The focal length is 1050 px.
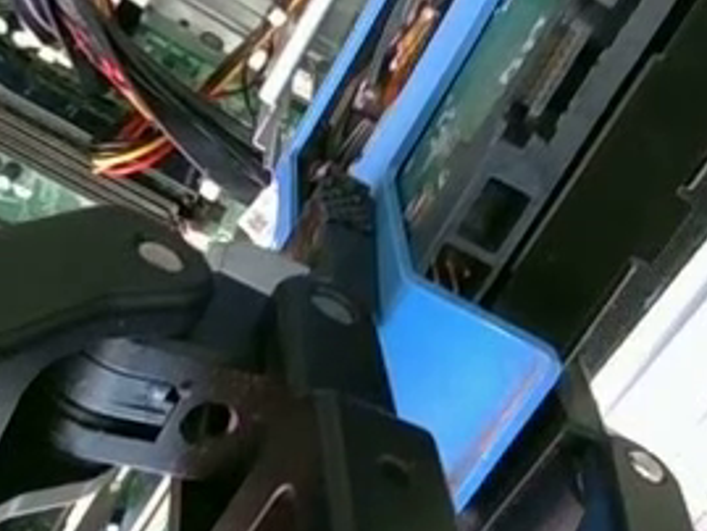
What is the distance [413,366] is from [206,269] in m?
0.031

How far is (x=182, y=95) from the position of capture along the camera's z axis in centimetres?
32.4

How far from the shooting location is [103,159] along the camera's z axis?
1.093 ft

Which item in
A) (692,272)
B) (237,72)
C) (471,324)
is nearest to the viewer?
(471,324)

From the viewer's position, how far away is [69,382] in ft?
0.337

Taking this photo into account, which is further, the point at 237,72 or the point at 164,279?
the point at 237,72

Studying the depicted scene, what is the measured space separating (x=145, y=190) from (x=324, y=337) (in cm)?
29.4

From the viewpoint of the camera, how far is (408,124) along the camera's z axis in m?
0.165

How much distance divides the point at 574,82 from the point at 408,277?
0.031m

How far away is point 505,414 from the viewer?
0.426ft

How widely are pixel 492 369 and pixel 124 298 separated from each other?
0.050 metres

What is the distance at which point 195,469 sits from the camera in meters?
0.110

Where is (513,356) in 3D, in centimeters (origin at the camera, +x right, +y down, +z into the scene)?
(2.0, 1.1, 12.8)

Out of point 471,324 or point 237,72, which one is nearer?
point 471,324

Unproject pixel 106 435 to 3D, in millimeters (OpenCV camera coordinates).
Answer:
(-25, 17, 105)

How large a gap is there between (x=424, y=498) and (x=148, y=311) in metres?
0.033

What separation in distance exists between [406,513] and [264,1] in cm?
33.2

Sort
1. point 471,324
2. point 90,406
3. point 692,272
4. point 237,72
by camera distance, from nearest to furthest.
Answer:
point 90,406, point 471,324, point 237,72, point 692,272

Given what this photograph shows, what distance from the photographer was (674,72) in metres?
0.126

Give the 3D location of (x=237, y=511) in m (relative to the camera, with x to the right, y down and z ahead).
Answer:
(-0.011, 0.024, 0.100)

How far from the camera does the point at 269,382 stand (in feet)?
0.351

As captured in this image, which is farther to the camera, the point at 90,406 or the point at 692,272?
the point at 692,272

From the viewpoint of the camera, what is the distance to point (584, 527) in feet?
0.378
